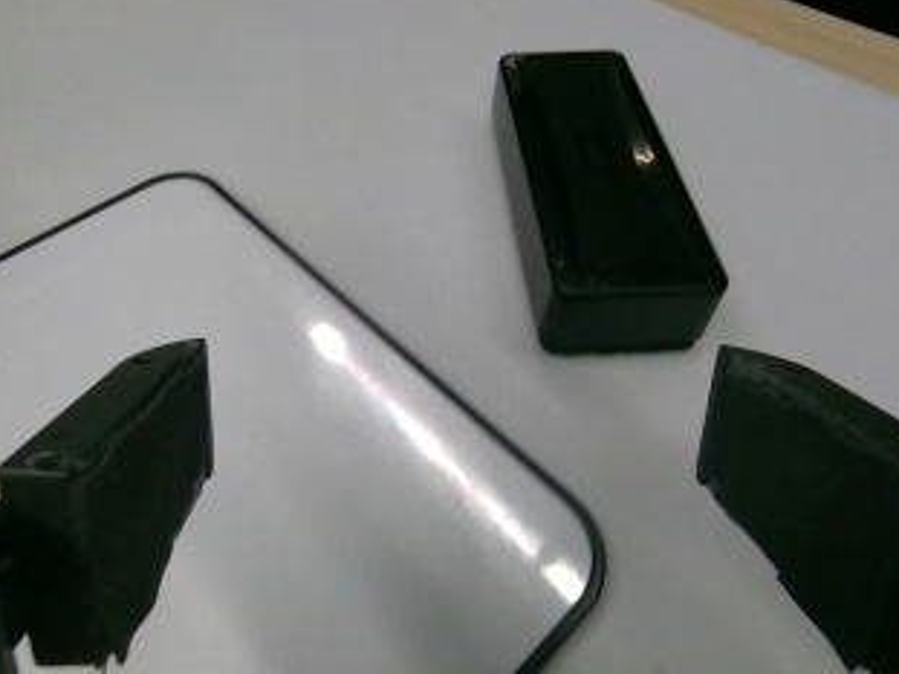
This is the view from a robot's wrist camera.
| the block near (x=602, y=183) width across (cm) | 5.0 |
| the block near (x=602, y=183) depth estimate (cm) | 19.5 |
